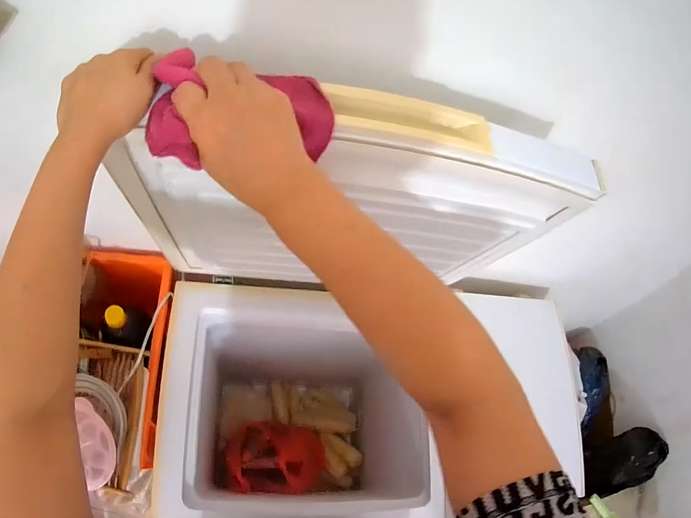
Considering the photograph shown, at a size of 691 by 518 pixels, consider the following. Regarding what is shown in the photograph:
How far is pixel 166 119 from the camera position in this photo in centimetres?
25.2

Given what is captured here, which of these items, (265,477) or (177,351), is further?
(265,477)

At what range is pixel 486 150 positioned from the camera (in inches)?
13.51

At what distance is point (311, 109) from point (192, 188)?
0.521 ft

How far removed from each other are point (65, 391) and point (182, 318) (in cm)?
54.0

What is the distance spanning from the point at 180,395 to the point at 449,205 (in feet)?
1.875

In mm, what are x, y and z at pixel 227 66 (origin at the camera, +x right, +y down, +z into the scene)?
(-86, -151, 255)

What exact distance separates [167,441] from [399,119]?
64.3cm

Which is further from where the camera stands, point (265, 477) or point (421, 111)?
point (265, 477)

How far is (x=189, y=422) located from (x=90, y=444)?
0.676 feet

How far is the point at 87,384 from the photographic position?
0.480 meters

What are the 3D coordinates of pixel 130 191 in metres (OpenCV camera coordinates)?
(-0.254, -0.087, 0.397)

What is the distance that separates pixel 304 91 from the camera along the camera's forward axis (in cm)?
30.6

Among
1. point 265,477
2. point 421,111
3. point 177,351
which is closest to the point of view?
point 421,111

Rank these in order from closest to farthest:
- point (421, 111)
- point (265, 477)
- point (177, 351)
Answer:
point (421, 111) → point (177, 351) → point (265, 477)

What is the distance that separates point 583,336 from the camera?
4.230 ft

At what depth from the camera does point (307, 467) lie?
0.880m

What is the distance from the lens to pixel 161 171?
1.135 ft

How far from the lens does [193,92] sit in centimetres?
24.1

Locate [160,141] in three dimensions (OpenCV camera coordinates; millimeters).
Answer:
(-146, -99, 271)

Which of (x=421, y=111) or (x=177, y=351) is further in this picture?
(x=177, y=351)

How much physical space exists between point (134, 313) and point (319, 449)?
629mm

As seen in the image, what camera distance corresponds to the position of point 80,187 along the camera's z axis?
0.222 m
